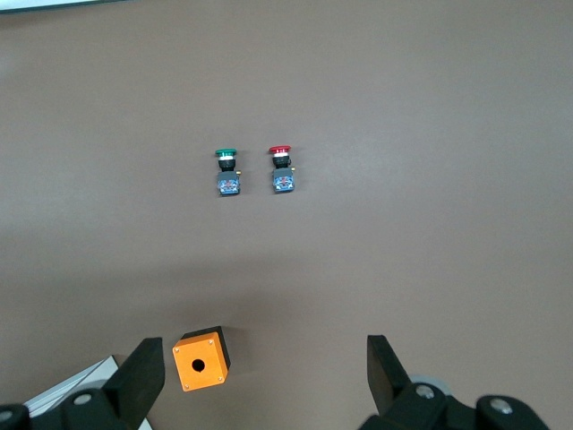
Can you tell how far the surface at (145, 163) is from the camera? No need to be exact. Say it as you would aloud.
Sixty-three centimetres
Could you estimate how far the red-capped button @ (282, 170) is from the camera? No need to be exact. Say it as you would aloud.
Sixty centimetres
does the surface at (355, 339) sit further than 39 centimetres away from the lens
Yes
From where this photo was taken, how far away is the orange box @ (200, 357)? No need to be exact. Say it as you would aloud.
Fifty-eight centimetres
